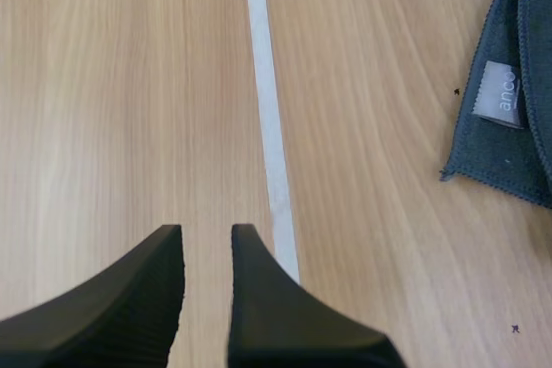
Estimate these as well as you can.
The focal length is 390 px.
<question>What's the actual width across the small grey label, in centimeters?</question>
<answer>2.0 centimeters</answer>
